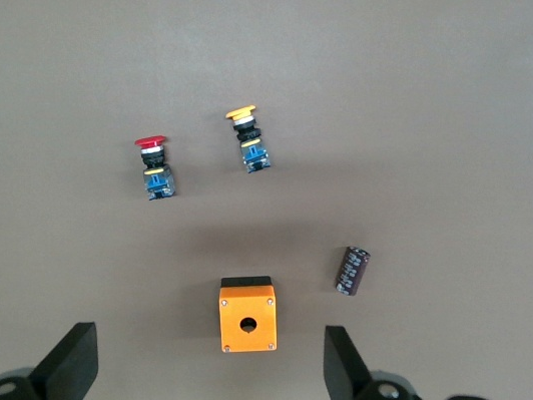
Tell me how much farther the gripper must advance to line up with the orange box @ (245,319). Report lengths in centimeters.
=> About 33.9 centimeters.
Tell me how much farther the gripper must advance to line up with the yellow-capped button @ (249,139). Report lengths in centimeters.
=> About 33.0 centimeters.
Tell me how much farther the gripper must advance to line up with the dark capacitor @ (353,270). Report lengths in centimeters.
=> About 35.2 centimeters.
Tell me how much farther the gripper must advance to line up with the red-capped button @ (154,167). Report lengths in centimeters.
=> About 33.5 centimeters.
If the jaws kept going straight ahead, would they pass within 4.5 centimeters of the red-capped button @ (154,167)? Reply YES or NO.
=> NO
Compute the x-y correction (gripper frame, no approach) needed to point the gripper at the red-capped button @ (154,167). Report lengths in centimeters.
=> Move the gripper 9.3 centimeters left and 5.4 centimeters up.
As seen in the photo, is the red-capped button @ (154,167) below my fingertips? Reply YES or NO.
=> NO.
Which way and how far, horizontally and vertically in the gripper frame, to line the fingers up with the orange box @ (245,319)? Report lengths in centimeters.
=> In the gripper's own frame, pointing the fingers straight at the orange box @ (245,319) calls for a shift of 2.2 centimeters right and 14.8 centimeters down.
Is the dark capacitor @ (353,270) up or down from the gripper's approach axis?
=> In the gripper's frame, the vertical direction toward the dark capacitor @ (353,270) is down.
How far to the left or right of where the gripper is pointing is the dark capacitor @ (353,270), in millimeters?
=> Probably 168 millimeters right.
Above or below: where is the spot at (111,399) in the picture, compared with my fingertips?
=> In the picture, the spot at (111,399) is below the fingertips.
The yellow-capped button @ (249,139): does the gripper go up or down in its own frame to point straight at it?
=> Go up.
